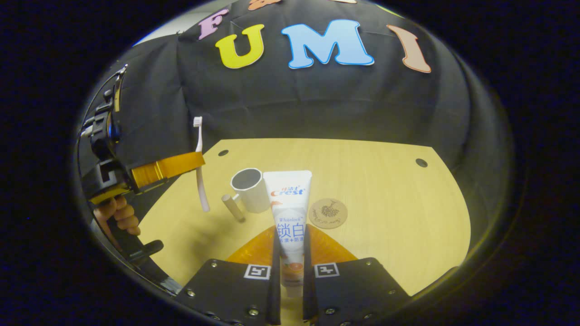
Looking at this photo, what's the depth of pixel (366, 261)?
approx. 6.2 centimeters
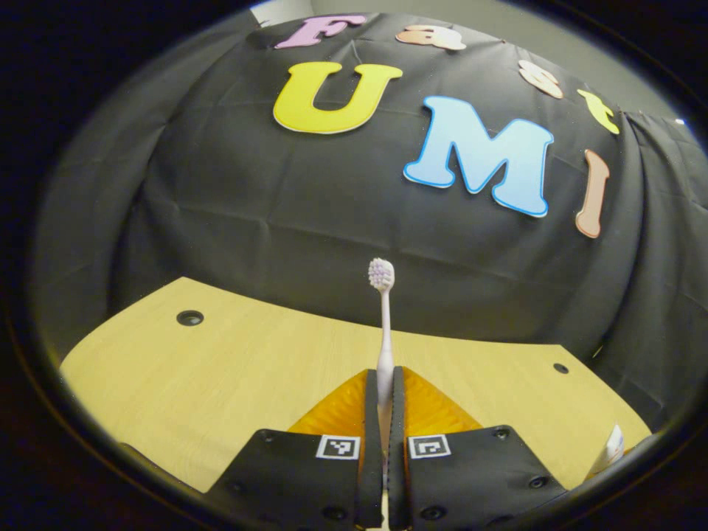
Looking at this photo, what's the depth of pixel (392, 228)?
approx. 55.7 centimeters
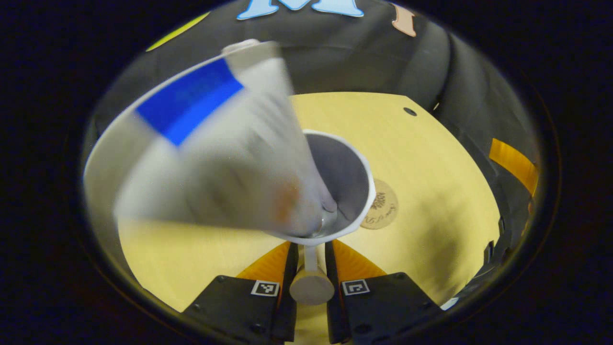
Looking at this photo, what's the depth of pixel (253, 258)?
approx. 19.3 centimeters
